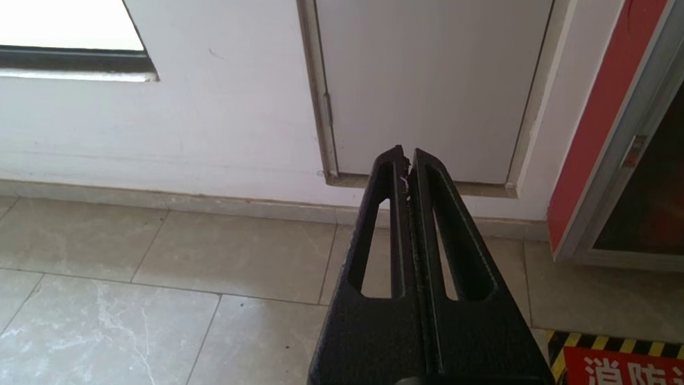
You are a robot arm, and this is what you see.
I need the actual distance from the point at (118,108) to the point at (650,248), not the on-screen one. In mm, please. approximately 1460 mm
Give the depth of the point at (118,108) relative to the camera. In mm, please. approximately 1296 mm
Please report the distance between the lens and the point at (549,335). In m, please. approximately 1.194 m
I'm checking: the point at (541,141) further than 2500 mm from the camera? no
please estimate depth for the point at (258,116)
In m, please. approximately 1.227 m
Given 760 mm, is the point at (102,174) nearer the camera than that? no
